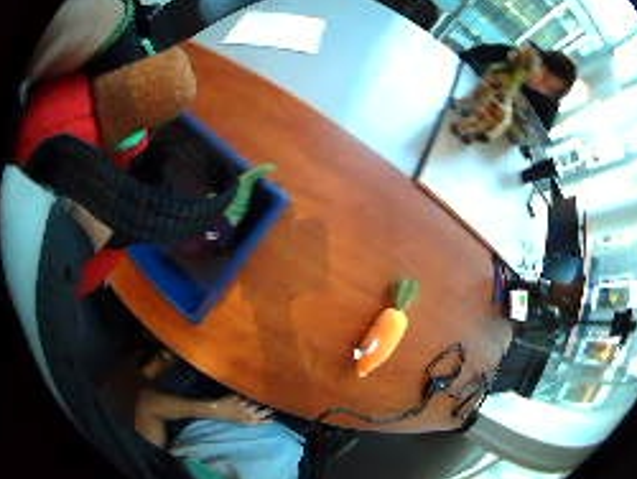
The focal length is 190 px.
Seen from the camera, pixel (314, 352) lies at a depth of 15in.
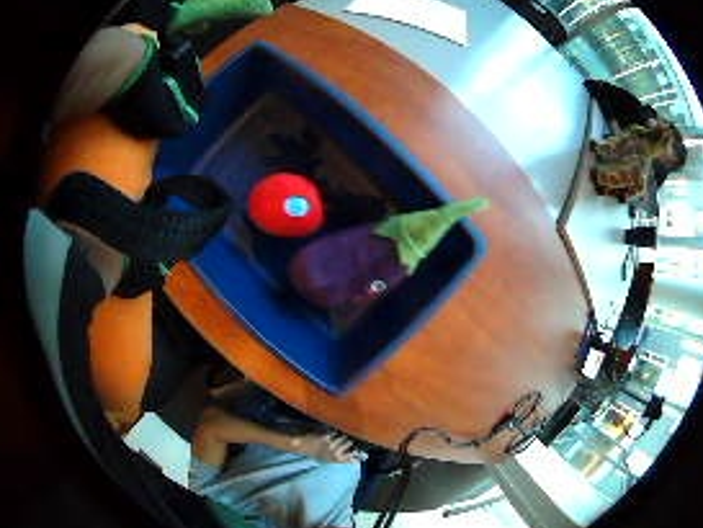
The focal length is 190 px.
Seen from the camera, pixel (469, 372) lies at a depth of 12in.
